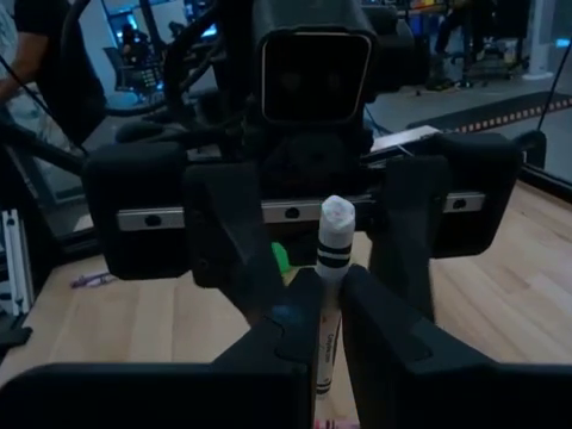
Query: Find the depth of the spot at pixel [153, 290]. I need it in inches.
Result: about 20.0 in
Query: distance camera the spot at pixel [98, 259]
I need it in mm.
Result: about 607 mm
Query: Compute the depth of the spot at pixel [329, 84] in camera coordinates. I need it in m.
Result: about 0.169 m
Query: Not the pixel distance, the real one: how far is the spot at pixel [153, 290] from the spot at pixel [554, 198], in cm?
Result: about 55.4 cm
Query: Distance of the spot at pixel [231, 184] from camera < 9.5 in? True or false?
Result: true
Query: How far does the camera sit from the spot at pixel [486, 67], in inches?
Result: about 165.0 in
